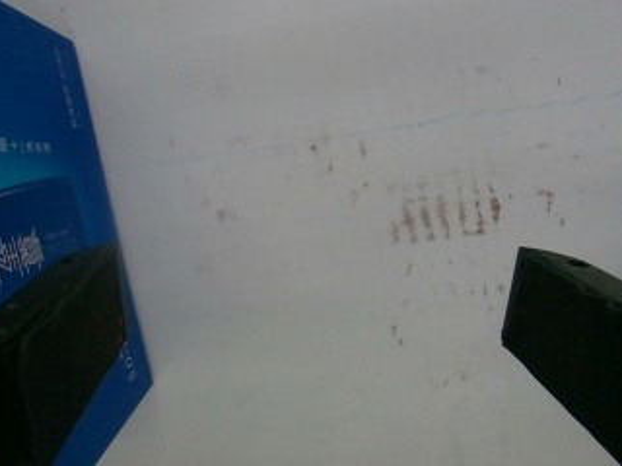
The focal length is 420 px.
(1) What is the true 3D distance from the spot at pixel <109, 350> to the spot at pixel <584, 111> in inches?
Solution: 12.0 inches
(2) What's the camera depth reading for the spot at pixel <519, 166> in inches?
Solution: 11.2 inches
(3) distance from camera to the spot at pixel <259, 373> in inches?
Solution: 12.1 inches
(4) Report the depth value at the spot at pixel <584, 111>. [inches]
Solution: 11.0 inches
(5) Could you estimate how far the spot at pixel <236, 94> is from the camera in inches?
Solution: 10.7 inches
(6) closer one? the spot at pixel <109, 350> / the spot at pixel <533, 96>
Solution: the spot at pixel <109, 350>
